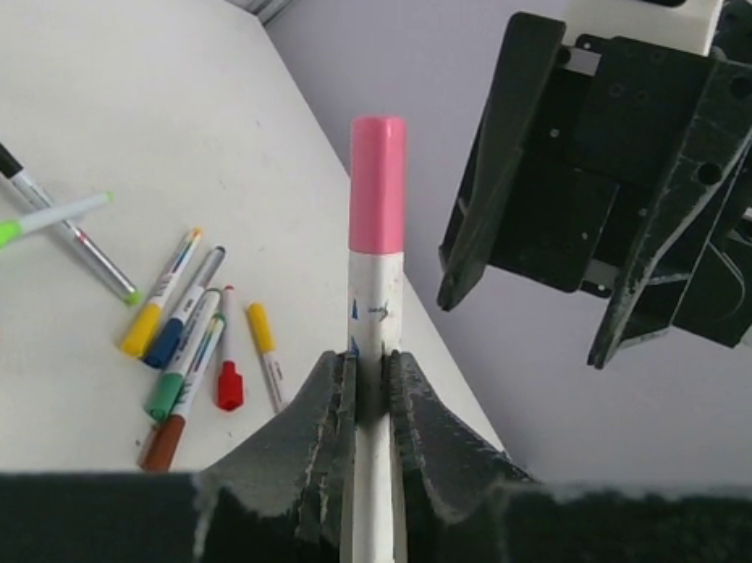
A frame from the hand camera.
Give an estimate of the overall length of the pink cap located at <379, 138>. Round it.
My estimate is 0.03 m.
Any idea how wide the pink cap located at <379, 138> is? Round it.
0.01 m
